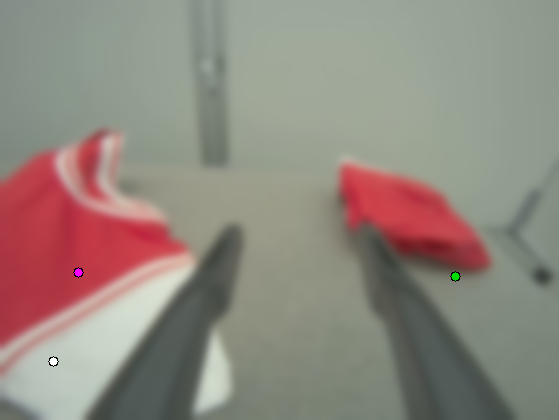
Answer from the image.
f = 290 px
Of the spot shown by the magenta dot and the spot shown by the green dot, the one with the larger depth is the spot shown by the green dot.
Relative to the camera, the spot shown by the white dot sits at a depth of 0.175 m.
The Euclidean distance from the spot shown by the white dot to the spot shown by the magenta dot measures 0.067 m.
